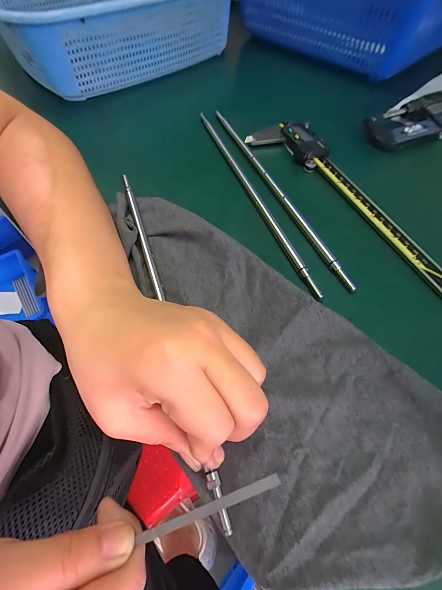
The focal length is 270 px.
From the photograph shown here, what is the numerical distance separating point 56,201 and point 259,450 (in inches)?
7.93

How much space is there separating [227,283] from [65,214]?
0.12 m

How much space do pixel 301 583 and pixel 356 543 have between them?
0.03 m

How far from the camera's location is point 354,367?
172mm

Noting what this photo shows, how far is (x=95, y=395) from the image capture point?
129 mm

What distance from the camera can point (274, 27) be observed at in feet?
1.36

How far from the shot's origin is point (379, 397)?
0.16 metres

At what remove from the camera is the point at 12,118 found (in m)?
0.20

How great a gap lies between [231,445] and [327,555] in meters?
0.06

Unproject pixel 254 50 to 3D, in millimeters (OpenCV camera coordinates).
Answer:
(56, -405, 446)

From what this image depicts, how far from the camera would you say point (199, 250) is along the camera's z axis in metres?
0.22

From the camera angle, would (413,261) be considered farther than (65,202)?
Yes

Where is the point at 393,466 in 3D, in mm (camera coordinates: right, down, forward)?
(92, 92, 144)

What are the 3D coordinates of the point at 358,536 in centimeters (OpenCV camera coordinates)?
(6.5, 11.5, 12.8)

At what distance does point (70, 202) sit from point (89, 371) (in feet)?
0.40

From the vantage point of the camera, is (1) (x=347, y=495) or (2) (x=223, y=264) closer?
(1) (x=347, y=495)

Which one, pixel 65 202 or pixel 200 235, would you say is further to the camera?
pixel 200 235

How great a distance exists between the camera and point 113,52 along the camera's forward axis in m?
0.33

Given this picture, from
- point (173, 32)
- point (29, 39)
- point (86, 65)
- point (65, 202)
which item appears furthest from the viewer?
point (173, 32)

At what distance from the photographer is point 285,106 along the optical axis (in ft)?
1.66

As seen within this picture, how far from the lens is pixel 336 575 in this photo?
0.12m

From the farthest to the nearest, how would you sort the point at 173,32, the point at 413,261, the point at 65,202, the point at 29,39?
the point at 173,32, the point at 29,39, the point at 413,261, the point at 65,202

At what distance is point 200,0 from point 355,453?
1.669 ft
